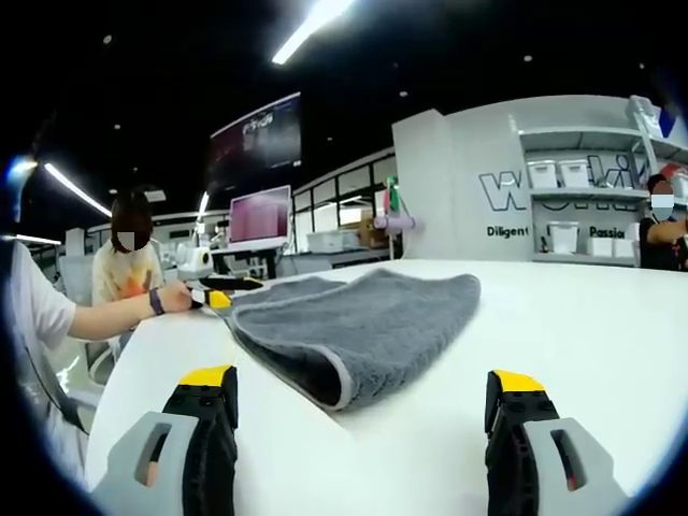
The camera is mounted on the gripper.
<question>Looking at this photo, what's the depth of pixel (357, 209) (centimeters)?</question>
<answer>459.9 centimeters</answer>
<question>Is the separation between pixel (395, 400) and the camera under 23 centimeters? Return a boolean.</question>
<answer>true</answer>
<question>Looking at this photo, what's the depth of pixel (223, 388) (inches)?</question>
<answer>3.1 inches</answer>
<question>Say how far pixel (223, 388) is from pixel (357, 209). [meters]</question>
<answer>4.708 meters</answer>
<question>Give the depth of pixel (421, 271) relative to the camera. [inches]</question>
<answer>30.1 inches</answer>
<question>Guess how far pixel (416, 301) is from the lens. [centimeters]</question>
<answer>34.1 centimeters</answer>
